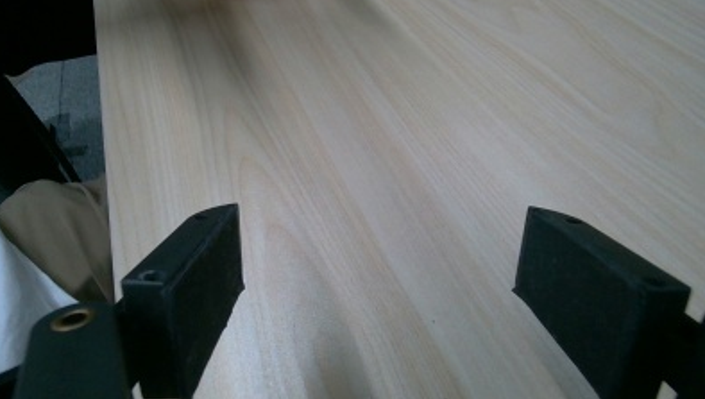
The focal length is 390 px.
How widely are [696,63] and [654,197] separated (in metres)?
0.090

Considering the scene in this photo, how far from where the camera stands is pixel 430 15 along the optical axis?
0.241 m

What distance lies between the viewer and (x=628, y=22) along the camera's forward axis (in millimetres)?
216

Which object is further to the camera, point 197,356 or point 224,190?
point 224,190

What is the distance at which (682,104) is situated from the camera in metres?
0.179

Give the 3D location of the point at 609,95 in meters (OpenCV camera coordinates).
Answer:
(0.122, -0.050, 0.188)

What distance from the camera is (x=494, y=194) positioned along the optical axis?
6.44 inches

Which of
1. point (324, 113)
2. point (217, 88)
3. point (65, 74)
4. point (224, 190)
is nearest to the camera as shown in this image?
point (224, 190)

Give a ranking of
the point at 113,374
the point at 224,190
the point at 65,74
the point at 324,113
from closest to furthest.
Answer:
1. the point at 113,374
2. the point at 224,190
3. the point at 324,113
4. the point at 65,74

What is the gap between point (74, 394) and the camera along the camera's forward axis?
0.044 m

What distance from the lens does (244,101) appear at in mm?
214

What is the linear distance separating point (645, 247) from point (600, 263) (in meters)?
0.098

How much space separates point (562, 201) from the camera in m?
0.159

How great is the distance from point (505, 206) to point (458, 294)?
0.043m

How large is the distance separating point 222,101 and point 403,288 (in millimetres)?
146

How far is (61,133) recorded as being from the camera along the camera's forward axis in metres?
1.265

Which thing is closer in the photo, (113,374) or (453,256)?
(113,374)

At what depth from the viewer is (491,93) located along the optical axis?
0.646ft

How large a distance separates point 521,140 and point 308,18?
0.159 metres

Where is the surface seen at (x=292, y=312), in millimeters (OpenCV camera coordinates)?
(-22, 42, 144)

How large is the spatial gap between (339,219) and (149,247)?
83 mm

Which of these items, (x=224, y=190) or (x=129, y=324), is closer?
(x=129, y=324)

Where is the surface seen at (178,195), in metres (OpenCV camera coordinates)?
(-0.082, -0.002, 0.180)
